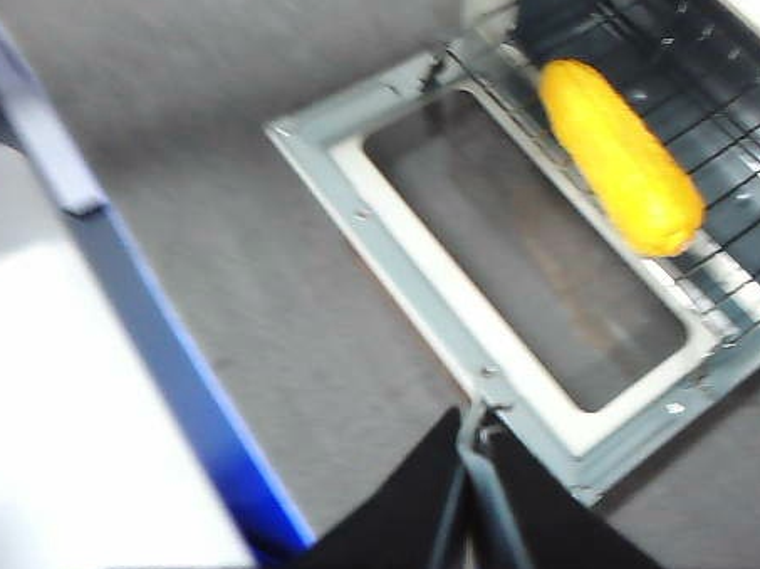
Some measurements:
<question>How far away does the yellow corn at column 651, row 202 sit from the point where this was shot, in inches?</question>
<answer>14.5 in</answer>
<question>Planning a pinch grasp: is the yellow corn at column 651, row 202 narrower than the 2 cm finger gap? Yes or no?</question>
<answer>no</answer>
